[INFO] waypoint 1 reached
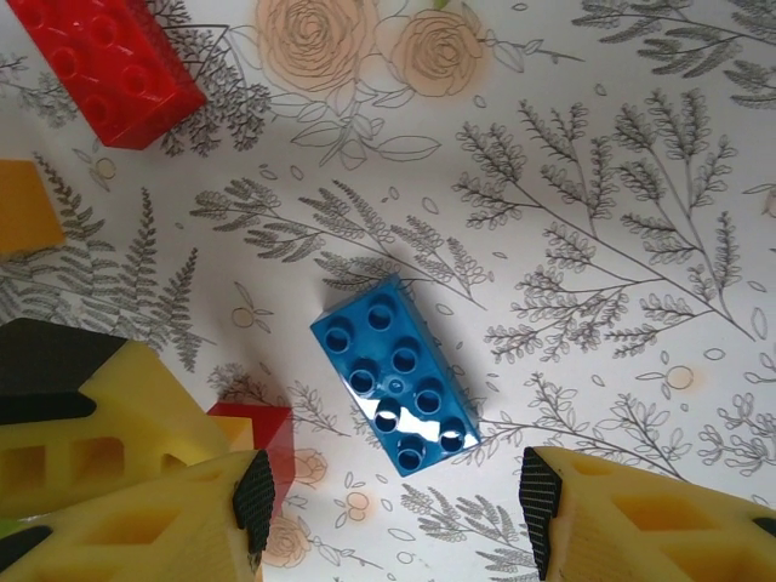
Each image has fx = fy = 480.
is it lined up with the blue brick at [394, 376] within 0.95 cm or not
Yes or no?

No

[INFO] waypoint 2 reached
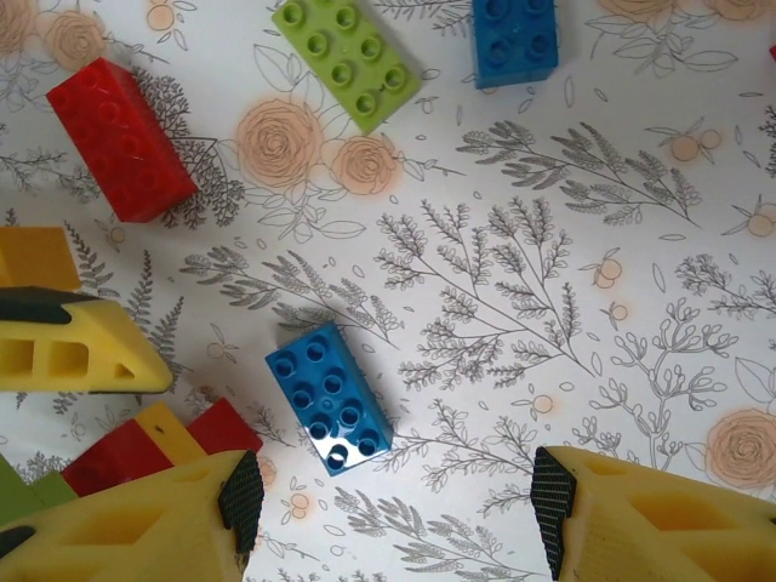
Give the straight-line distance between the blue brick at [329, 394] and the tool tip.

12.2 cm

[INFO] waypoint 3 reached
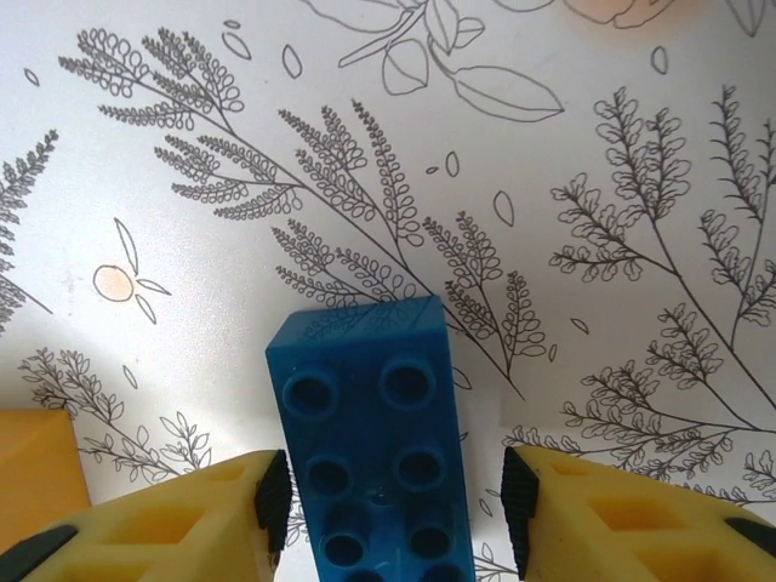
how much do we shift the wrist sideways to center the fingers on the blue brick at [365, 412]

Left by 0.6 cm

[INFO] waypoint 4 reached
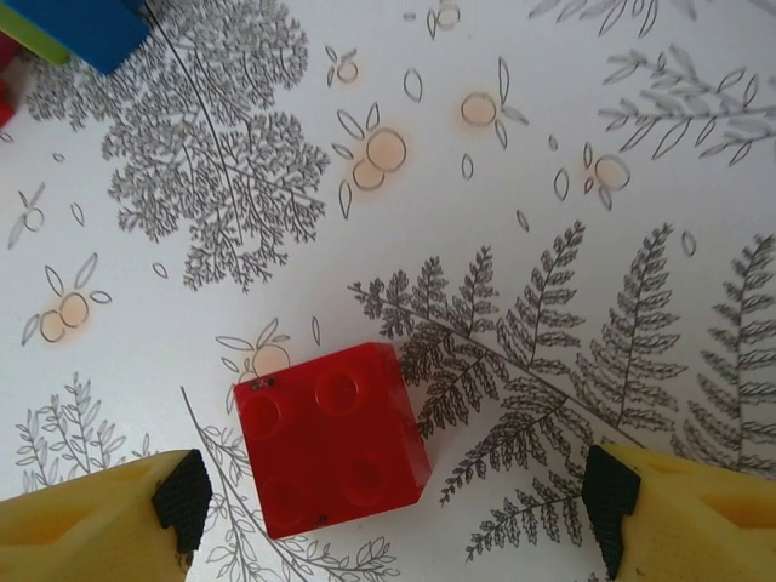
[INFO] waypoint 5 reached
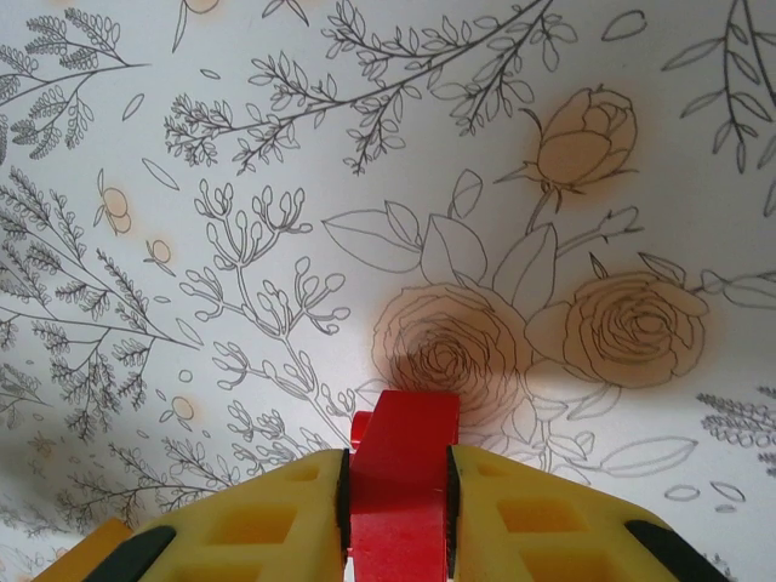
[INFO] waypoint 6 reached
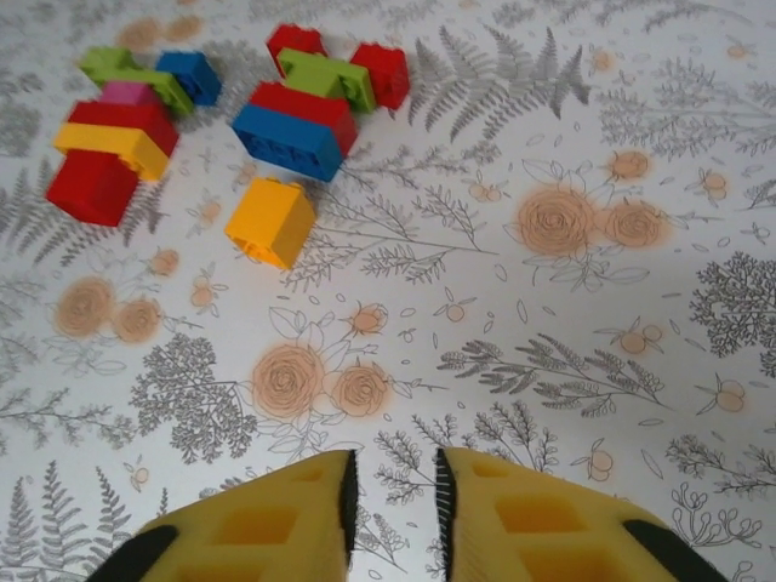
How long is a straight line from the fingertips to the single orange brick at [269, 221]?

19.4 cm

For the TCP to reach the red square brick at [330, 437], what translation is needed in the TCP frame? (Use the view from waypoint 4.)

Left by 1.3 cm; up by 0.9 cm; back by 0.0 cm

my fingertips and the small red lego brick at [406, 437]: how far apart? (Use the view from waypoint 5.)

0.8 cm

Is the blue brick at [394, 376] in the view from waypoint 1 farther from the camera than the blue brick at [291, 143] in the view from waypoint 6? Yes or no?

No

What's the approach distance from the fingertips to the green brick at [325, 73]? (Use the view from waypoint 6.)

25.4 cm

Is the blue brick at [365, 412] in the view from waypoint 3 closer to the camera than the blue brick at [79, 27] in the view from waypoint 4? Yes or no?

Yes

